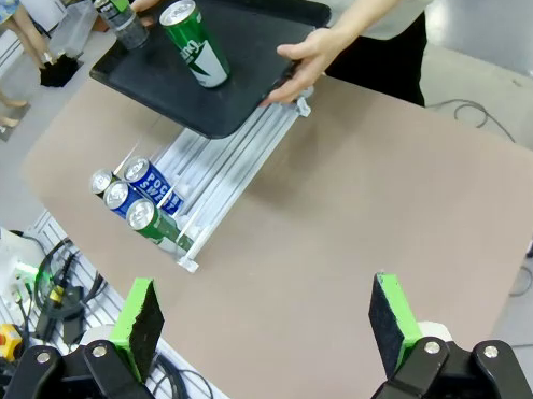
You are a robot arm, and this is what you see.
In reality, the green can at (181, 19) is 2.0 in wide.
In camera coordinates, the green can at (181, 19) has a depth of 20.0 in.
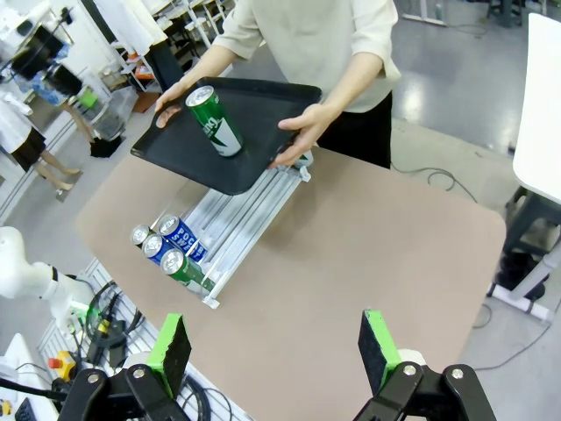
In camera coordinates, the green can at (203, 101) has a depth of 20.0 in.
